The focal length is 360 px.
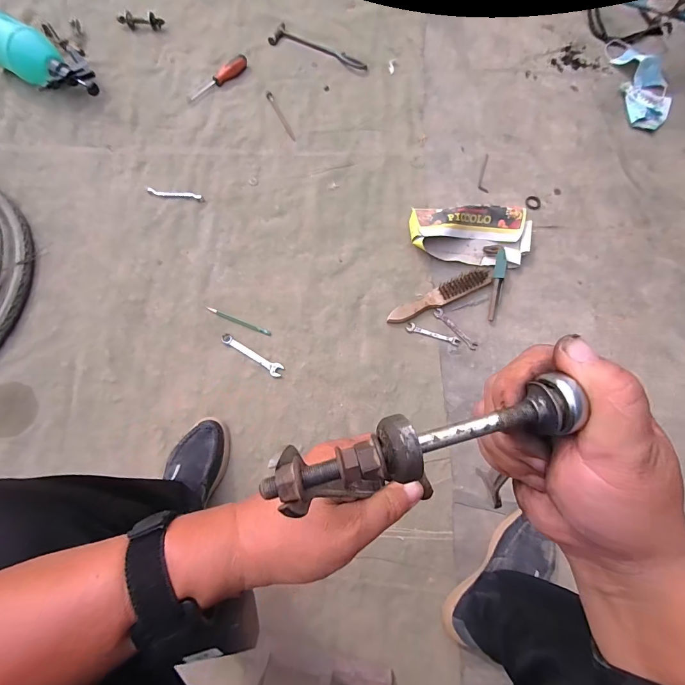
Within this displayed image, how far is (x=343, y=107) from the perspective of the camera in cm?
96.5

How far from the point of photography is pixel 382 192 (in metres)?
0.894

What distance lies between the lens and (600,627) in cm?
19.7

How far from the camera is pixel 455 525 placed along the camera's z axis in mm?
689

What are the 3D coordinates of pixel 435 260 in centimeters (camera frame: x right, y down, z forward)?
(21.8, -19.4, 85.4)

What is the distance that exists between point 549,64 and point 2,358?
1551 mm

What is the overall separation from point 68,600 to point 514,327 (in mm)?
842

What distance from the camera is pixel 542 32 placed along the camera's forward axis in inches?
41.07

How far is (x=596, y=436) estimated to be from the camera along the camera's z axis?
0.509 feet

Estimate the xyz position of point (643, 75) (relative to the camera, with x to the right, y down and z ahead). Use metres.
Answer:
(0.807, -0.717, 0.972)

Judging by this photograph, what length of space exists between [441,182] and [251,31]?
27.03 inches

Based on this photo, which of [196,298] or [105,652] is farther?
[196,298]

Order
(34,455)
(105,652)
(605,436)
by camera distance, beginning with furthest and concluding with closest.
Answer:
(34,455) > (105,652) > (605,436)

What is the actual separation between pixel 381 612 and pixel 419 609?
6.9 centimetres

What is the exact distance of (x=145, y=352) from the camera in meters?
0.792

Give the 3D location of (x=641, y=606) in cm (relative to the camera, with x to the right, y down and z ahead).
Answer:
(14.3, 12.6, 17.4)

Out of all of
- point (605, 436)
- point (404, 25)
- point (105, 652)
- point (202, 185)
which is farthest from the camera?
point (404, 25)

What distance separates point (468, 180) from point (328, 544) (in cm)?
93.7

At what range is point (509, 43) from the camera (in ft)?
3.299

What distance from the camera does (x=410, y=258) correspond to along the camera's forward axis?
2.815 ft

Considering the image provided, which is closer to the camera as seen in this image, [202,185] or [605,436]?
[605,436]

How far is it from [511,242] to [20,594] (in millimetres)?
933

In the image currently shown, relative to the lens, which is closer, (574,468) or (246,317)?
(574,468)
